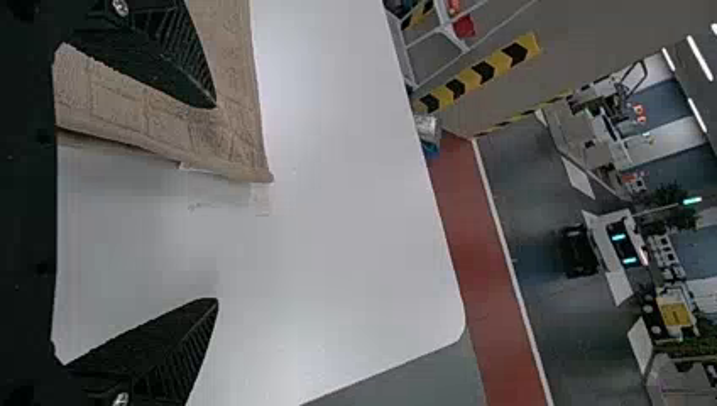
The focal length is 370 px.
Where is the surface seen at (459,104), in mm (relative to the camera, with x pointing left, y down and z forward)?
(-621, -636, 2395)

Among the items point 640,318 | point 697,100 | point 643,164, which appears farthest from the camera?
point 643,164

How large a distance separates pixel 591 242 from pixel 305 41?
455.8 cm

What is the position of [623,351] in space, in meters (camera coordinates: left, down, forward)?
(-3.385, 1.955, 4.750)

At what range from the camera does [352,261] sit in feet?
1.088

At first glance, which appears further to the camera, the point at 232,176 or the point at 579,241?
the point at 579,241

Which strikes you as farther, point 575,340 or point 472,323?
point 575,340

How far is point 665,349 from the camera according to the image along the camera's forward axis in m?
6.462

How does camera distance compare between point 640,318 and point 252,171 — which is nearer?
point 252,171

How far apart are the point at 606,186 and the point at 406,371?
398.55 inches

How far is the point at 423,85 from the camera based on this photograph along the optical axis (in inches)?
93.18

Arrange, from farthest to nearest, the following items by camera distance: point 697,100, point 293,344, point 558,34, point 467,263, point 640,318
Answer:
point 697,100
point 640,318
point 467,263
point 558,34
point 293,344

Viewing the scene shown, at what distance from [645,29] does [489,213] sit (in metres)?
1.458

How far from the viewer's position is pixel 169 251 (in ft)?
0.721

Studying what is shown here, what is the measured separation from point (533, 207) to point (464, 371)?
8.178 ft

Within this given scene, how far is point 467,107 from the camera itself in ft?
8.019

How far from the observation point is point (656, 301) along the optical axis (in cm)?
667.3

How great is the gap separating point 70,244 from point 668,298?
28.640ft

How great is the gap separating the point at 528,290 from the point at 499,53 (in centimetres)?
185.2

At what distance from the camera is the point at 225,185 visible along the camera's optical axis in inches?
10.35

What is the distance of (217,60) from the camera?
271mm

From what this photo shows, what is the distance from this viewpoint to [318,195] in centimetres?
32.8

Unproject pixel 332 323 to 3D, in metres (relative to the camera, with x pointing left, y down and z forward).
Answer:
(0.025, 0.097, 0.290)
